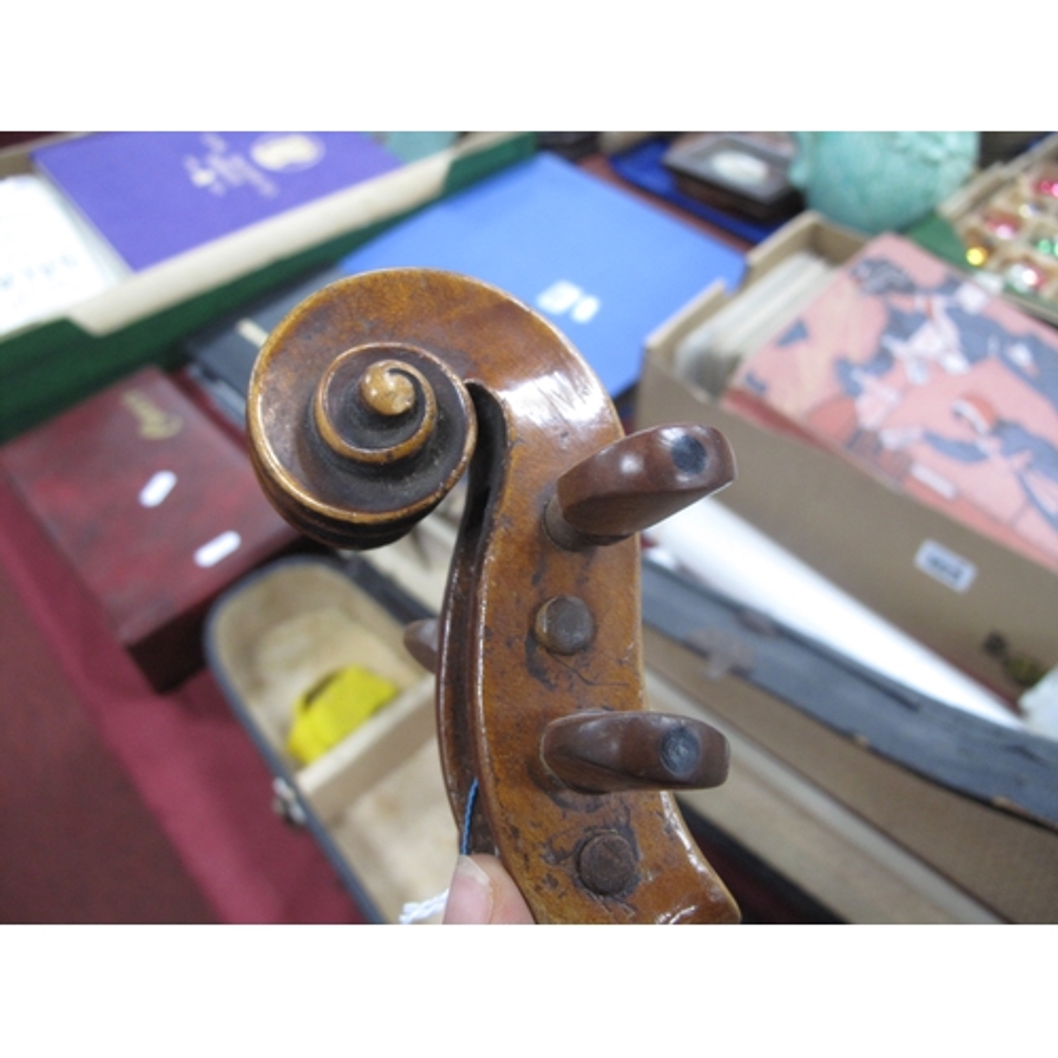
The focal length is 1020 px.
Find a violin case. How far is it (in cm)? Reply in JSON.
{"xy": [379, 756], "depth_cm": 46.5}
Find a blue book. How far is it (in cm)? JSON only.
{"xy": [566, 257], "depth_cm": 60.6}
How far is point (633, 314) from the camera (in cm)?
57.7
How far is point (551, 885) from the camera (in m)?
0.29
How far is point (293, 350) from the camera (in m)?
0.28
